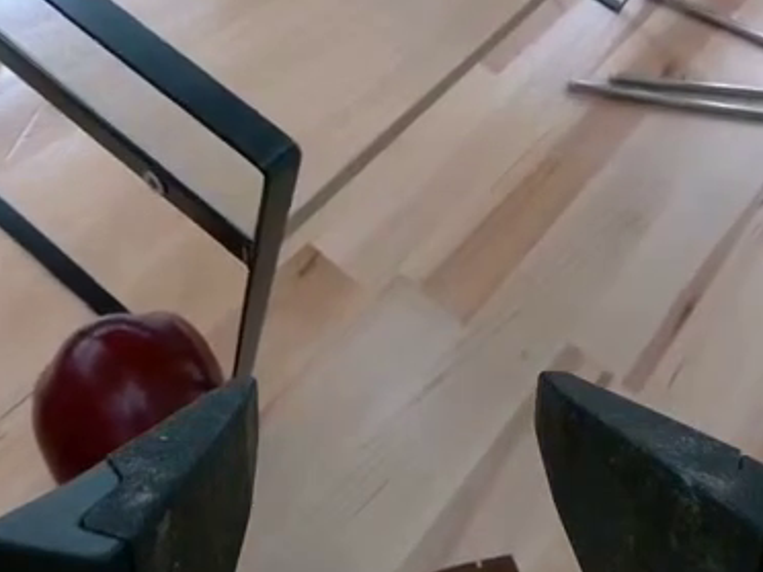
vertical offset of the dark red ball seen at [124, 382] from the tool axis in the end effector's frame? The TCP, moving up or down in the gripper frame to center on the dark red ball seen at [124, 382], needs to go 54 mm down.
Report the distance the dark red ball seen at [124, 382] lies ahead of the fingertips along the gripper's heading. 107 mm or so.
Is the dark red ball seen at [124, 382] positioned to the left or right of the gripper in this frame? It's left for the dark red ball seen at [124, 382].
